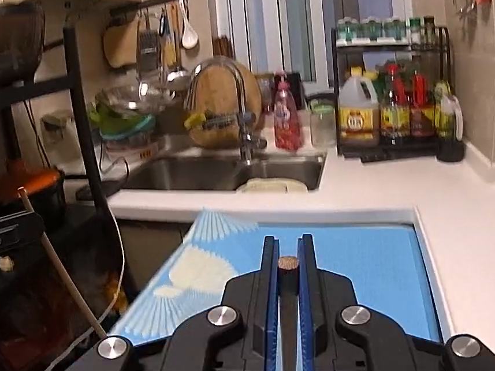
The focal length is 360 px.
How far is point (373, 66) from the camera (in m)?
1.195
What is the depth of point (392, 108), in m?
1.102
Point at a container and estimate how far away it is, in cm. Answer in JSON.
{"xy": [359, 102], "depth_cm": 111.4}
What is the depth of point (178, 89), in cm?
131.5
